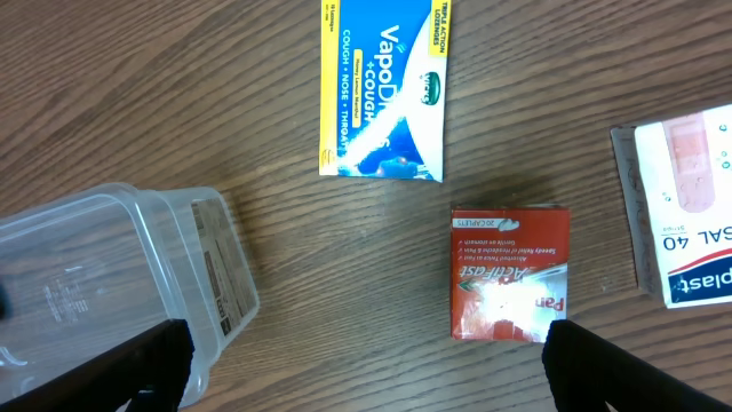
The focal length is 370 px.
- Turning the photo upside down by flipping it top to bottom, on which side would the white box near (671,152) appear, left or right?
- right
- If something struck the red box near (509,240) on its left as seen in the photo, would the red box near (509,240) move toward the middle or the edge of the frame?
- the edge
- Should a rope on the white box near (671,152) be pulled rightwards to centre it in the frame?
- no
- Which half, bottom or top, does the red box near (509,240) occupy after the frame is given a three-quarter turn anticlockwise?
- bottom
